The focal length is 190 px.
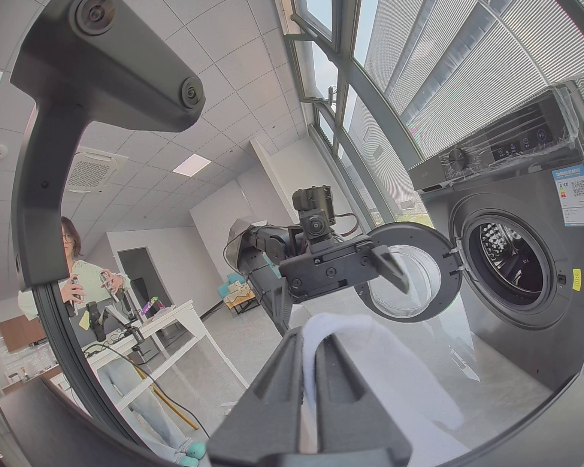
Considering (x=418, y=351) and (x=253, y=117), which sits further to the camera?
(x=253, y=117)

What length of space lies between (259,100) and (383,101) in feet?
6.83

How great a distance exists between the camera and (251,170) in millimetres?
4797

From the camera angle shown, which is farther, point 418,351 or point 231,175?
point 231,175

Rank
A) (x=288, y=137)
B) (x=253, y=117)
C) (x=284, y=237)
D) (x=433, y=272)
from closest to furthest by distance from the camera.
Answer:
1. (x=284, y=237)
2. (x=433, y=272)
3. (x=253, y=117)
4. (x=288, y=137)

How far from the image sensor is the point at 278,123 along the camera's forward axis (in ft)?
11.49

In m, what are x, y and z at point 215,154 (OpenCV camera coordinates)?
(-1.499, -1.510, 3.456)

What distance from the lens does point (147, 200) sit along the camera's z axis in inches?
141.39

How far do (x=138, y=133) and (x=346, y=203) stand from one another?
4.12 m

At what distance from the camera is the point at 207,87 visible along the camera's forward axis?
192.2cm

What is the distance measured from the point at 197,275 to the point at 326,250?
578.4cm

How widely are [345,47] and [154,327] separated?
2.31 metres

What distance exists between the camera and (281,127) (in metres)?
3.65

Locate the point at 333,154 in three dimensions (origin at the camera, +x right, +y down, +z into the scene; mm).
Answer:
(897, -1727, 3991)

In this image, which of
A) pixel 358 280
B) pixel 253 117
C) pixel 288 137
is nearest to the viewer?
pixel 358 280

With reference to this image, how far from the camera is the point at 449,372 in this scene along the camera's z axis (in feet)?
1.72

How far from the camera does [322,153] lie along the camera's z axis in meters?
4.22

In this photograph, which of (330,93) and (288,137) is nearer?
(330,93)

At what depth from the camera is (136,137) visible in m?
2.01

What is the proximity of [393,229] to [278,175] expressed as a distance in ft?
12.48

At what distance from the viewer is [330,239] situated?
0.758 feet

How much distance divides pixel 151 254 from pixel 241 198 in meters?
2.86

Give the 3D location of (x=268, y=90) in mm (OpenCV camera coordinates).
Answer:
(-394, -2132, 2467)
